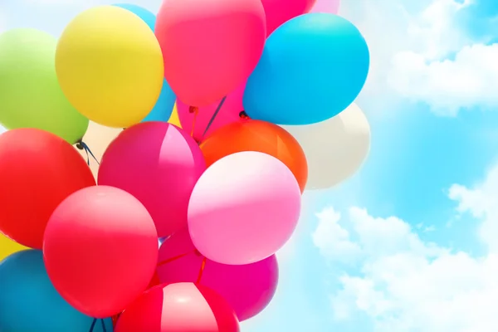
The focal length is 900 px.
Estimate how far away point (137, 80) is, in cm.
193.0
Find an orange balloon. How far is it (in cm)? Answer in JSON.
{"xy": [257, 144], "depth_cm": 203.9}
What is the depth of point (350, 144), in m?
2.274
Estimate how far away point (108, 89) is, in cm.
191.6
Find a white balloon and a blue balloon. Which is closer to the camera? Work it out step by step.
White balloon: at (334, 147), depth ≈ 226.2 cm
Blue balloon: at (308, 71), depth ≈ 203.1 cm
Comparison: 203.1 < 226.2
Closer to the camera: blue balloon
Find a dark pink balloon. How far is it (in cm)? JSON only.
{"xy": [219, 275], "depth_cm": 204.9}
